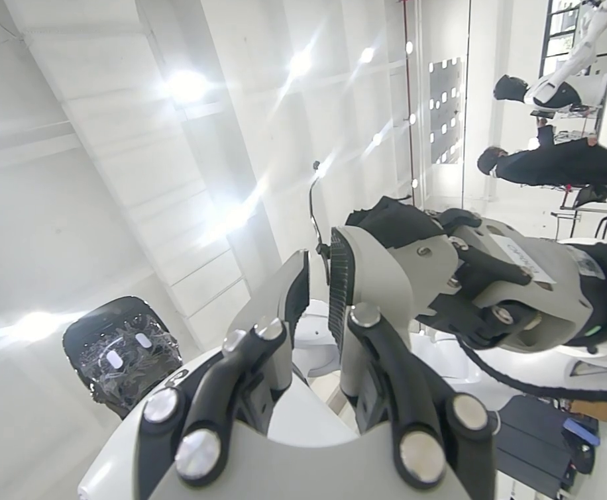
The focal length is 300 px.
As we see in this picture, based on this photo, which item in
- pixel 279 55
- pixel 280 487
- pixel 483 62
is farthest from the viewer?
pixel 483 62

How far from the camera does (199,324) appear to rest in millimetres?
6008

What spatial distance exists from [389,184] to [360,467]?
308.58 inches

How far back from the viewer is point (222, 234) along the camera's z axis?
565.6 centimetres

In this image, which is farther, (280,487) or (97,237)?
(97,237)

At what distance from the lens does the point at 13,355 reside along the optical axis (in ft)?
13.501

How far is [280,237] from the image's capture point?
19.261 ft

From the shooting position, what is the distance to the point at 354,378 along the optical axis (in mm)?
91

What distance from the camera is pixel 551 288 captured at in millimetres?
139

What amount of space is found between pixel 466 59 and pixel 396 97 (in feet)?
5.075

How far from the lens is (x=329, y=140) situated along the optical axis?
6043mm

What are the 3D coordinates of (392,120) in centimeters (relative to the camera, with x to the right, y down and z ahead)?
(217.6, -313.0, 696.8)

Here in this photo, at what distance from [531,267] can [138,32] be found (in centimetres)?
561.7

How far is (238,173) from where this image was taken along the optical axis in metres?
5.511

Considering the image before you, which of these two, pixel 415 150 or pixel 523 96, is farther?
pixel 415 150

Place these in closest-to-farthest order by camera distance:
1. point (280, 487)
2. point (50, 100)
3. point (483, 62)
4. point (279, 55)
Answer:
point (280, 487), point (50, 100), point (279, 55), point (483, 62)

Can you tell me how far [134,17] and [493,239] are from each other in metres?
5.687

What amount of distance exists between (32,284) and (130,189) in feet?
5.853

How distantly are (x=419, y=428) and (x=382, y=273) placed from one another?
48 millimetres

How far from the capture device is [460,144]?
267.37 inches

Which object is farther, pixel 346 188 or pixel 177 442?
pixel 346 188

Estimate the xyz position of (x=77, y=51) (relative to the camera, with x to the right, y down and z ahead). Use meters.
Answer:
(-2.909, -2.584, 3.918)

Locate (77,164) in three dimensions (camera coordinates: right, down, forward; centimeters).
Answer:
(-314.1, -120.4, 424.9)
